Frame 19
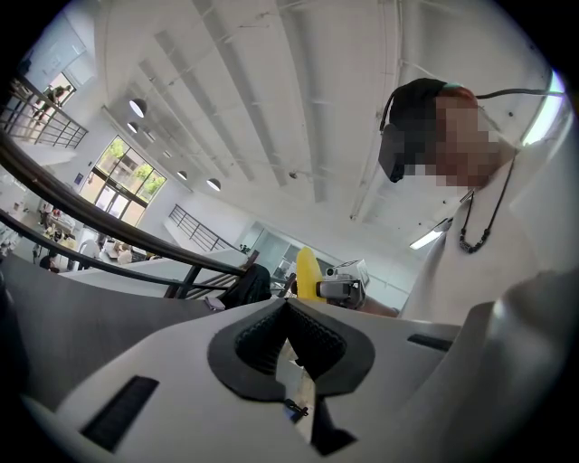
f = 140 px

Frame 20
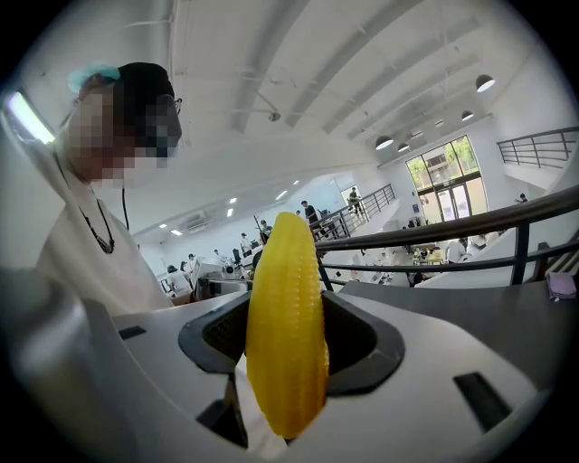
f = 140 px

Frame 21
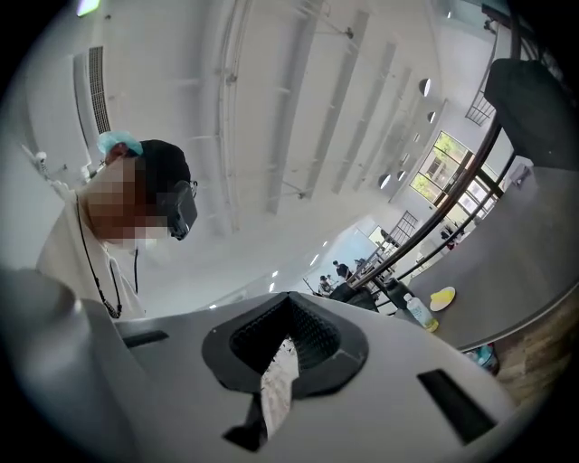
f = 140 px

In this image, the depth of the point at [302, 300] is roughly 10cm.
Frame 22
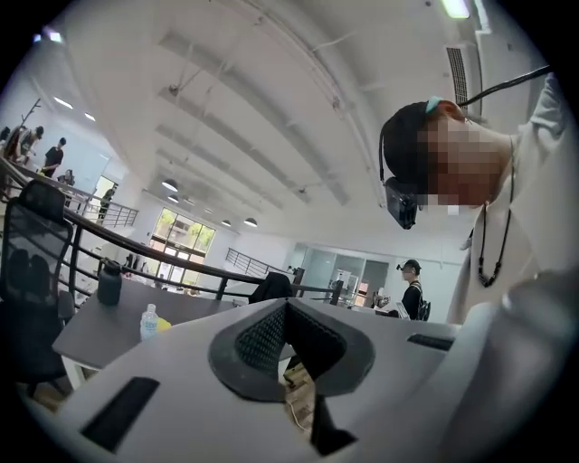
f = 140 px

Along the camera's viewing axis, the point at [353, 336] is 6cm out.
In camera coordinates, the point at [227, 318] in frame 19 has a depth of 7cm.
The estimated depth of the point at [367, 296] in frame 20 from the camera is 63cm.
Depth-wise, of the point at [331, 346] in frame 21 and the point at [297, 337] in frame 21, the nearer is the point at [331, 346] in frame 21.
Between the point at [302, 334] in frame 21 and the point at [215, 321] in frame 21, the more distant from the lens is the point at [302, 334] in frame 21.
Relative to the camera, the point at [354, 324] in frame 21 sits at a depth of 6cm.
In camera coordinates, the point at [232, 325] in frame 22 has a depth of 7cm.
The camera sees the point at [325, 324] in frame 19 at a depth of 7cm.
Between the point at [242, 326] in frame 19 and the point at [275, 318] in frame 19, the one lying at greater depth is the point at [275, 318] in frame 19.
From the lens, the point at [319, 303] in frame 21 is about 9cm away.
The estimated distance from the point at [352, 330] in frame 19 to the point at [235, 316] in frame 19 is 7cm.
